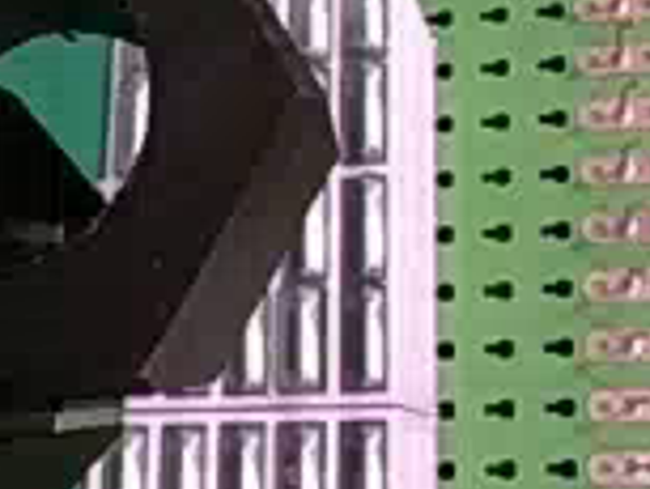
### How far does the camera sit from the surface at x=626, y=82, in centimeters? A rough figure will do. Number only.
77

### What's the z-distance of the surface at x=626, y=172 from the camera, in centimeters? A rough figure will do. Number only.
76

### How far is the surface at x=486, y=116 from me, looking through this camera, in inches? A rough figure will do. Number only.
32

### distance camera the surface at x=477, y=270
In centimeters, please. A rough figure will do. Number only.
77

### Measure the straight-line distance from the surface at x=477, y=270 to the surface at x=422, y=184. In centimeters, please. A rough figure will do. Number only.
9

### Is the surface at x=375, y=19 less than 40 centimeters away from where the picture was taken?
nope

